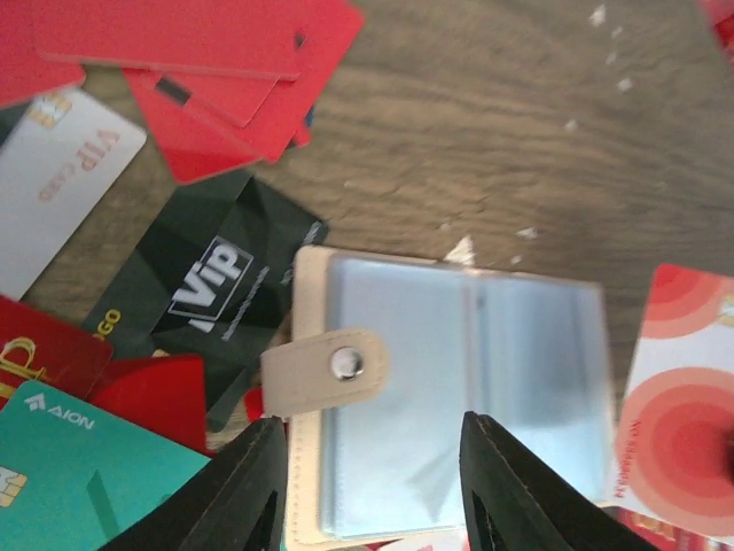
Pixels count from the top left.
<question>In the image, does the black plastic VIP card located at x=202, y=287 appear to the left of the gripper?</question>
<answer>Yes.</answer>
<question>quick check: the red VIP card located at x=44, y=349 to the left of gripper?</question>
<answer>Yes.</answer>
